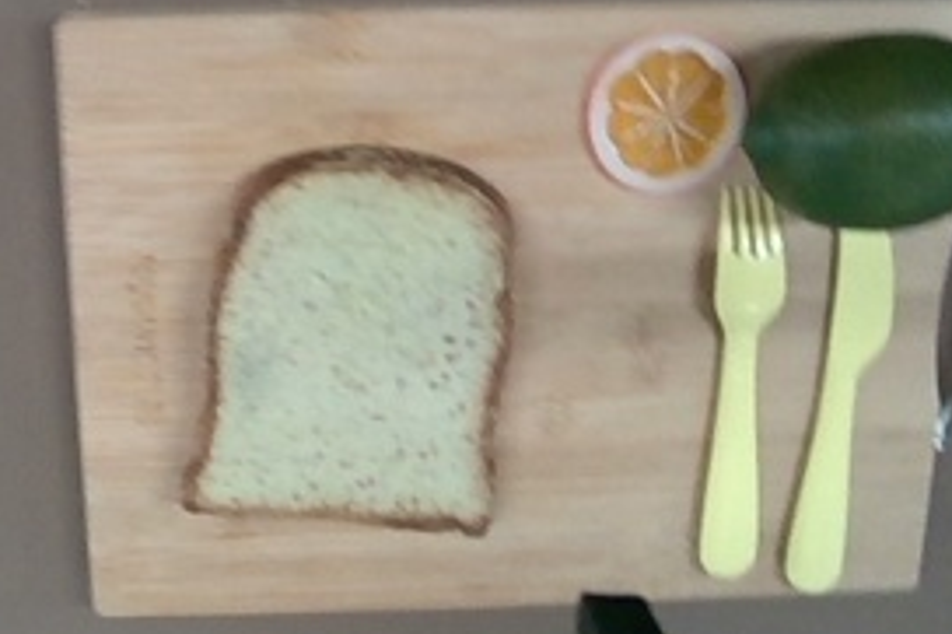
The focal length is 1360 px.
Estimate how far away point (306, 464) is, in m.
0.52
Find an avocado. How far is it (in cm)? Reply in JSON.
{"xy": [887, 127], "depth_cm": 42.5}
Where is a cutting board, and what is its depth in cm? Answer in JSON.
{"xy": [180, 106], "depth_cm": 47.9}
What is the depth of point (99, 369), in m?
0.51
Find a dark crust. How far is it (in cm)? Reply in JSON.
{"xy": [351, 159], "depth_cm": 48.3}
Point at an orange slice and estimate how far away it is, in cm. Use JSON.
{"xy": [670, 89], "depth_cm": 47.7}
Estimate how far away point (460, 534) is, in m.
0.53
